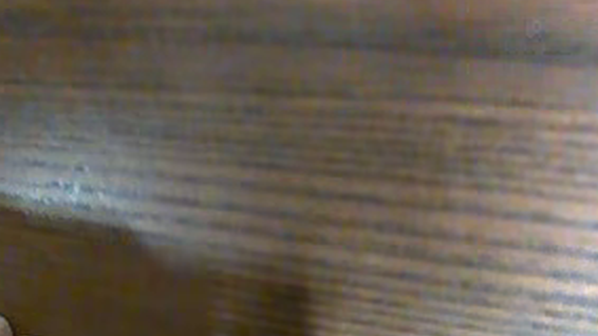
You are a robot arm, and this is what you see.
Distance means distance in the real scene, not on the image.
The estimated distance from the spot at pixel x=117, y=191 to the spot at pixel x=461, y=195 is 42 millimetres.
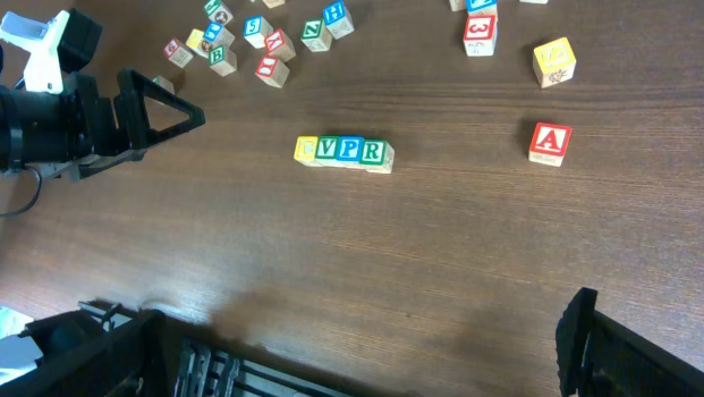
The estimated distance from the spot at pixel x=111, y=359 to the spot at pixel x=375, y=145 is 373 millimetres.
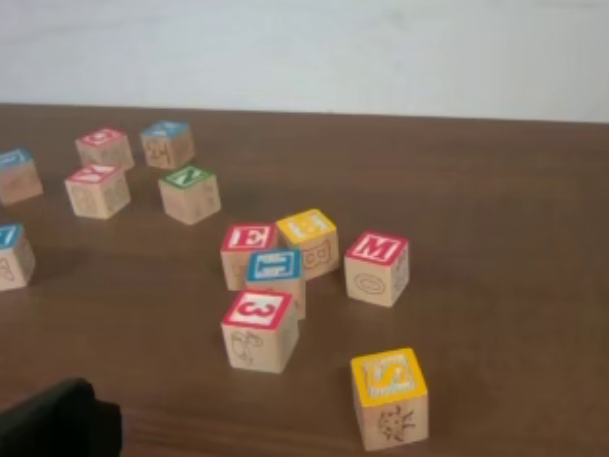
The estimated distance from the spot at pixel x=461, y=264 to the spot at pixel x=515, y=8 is 272 millimetres.
